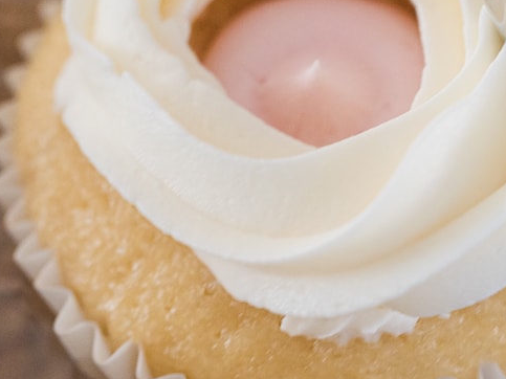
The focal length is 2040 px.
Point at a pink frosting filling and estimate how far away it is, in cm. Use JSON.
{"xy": [320, 62], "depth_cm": 21.1}
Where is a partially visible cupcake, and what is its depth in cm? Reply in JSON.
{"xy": [350, 224], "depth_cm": 19.6}
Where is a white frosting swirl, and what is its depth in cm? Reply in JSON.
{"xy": [379, 179], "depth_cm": 19.9}
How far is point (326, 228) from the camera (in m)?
0.199
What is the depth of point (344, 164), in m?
0.199
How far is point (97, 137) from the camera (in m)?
0.209
